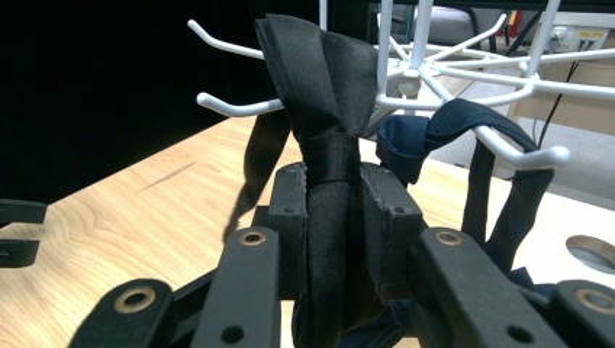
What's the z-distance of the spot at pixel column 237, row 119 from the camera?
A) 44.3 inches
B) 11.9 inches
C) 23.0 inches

C

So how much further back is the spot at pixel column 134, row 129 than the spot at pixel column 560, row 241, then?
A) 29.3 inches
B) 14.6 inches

A

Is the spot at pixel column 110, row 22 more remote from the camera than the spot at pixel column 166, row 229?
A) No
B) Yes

B

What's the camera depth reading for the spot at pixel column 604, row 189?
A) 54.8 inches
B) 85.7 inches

A

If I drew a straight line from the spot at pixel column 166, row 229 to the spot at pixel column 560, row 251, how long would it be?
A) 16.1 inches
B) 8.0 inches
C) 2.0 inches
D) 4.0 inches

A

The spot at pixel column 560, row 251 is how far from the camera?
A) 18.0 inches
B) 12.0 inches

B

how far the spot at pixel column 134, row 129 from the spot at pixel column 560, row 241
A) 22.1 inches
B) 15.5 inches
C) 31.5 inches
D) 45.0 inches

D

